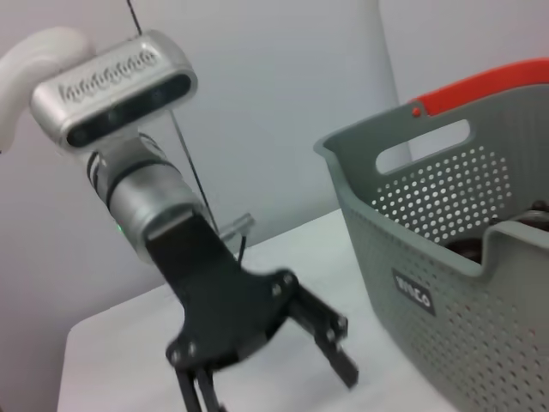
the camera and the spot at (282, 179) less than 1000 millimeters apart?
Yes
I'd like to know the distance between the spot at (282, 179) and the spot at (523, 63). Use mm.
412 millimeters
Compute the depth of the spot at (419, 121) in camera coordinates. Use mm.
533 millimeters
